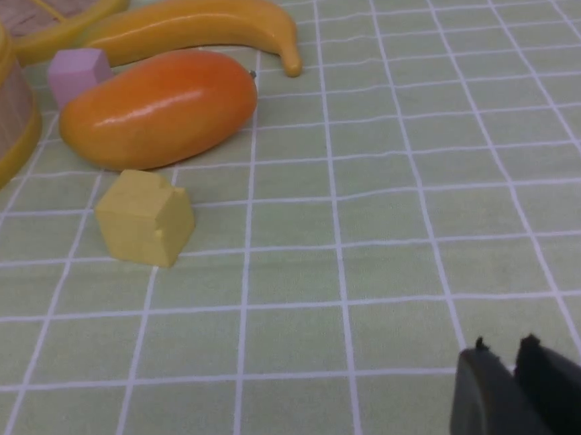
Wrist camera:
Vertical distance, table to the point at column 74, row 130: 1.3 inches
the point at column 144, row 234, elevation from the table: 0.9 inches
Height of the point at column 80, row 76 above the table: 1.2 inches
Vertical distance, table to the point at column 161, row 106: 1.6 inches
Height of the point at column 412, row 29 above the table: 0.0 inches
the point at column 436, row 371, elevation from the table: 0.0 inches
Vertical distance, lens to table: 8.5 inches
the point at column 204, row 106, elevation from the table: 1.4 inches
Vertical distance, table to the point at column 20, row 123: 0.8 inches
